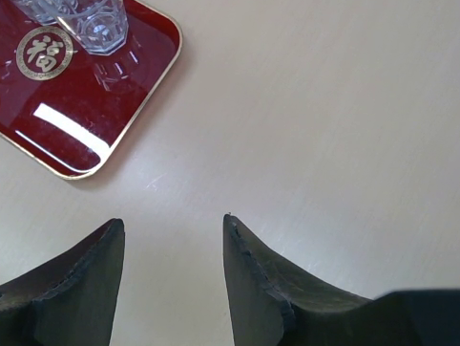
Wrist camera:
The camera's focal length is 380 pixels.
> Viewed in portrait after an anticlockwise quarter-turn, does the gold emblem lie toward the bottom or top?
bottom
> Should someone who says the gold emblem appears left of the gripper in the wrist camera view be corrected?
no
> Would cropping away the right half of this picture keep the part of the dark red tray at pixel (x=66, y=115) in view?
yes
